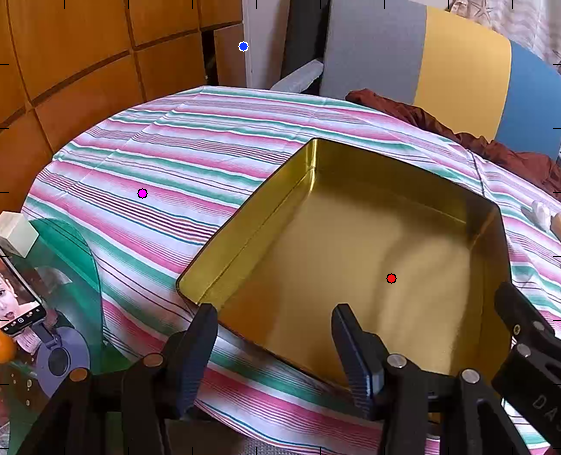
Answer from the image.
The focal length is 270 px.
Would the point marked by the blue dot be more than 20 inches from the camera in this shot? yes
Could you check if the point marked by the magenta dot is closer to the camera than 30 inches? yes
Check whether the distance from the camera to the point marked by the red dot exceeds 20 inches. no
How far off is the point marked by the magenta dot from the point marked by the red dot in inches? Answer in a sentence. The distance of the point marked by the red dot from the point marked by the magenta dot is about 13.6 inches.
